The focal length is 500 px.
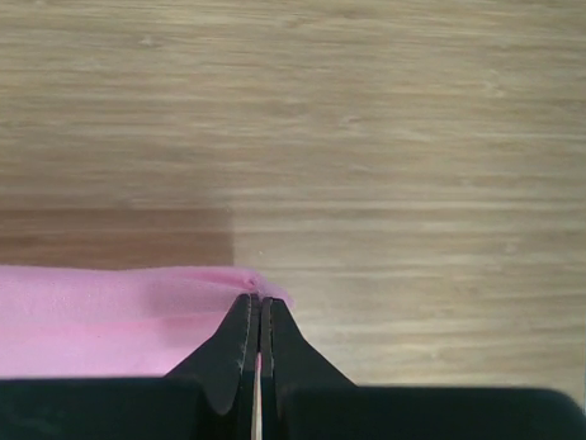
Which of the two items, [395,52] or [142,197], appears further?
[395,52]

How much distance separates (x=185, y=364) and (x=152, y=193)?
0.150 m

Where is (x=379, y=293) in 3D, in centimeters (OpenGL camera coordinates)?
(4.3, -3.7, -24.8)

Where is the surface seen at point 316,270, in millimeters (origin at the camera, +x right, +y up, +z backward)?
(11, -25, -243)

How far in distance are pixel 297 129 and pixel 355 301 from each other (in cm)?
8.8

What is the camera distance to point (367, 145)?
0.813 ft

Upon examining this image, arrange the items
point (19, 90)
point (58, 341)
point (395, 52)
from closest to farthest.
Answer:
point (58, 341), point (19, 90), point (395, 52)

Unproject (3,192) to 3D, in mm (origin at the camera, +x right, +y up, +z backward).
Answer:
(-130, 13, -217)

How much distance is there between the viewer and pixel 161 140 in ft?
0.754

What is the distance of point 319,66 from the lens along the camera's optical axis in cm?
24.4

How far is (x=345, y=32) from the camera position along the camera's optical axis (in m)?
0.246

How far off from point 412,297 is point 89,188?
165 mm

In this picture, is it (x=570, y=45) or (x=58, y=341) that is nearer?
(x=58, y=341)

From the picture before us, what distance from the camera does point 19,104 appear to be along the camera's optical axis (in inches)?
8.61

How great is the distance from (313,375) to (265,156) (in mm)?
164

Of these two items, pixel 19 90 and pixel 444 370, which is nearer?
pixel 19 90

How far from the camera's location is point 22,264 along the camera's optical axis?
21.8 cm

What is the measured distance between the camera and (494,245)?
260mm

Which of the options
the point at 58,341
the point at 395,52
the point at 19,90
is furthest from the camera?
the point at 395,52

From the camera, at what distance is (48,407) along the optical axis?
1.28 inches

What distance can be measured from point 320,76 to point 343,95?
0.047 ft

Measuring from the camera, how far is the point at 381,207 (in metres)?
0.249

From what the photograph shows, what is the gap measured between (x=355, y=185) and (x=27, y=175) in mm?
153
